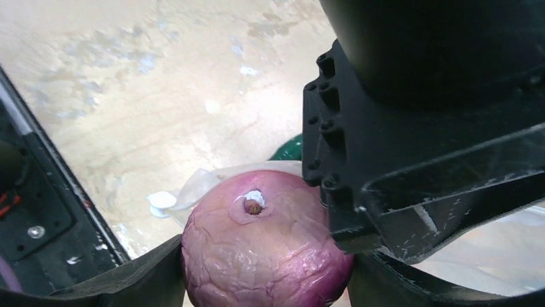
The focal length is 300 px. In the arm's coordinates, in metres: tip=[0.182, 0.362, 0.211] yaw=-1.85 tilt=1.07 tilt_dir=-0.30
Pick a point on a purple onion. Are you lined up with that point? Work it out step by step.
Purple onion: pixel (257, 232)
Going straight down, the gripper lands at: (267, 240)
Offset right in the image ≈ -0.005 m
Offset up in the image ≈ -0.001 m
Image right, in the arm's axes = (cos(yaw), sin(yaw)) = (cos(-1.85), sin(-1.85)) = (-0.276, -0.961)
Image up, in the arm's axes = (-sin(yaw), cos(yaw)) = (0.961, -0.276)
Move = offset right * image right + offset up * image up = -0.005 * (-0.276, -0.961) + (-0.001) * (0.961, -0.276) = (0.000, 0.005) m
Target = tip + move = (0.182, 0.362) + (0.000, 0.005) = (0.182, 0.367) m
Distance to move = sqrt(0.000^2 + 0.005^2) = 0.005 m
Lined up (within 0.02 m)? 0.005 < 0.02, so yes
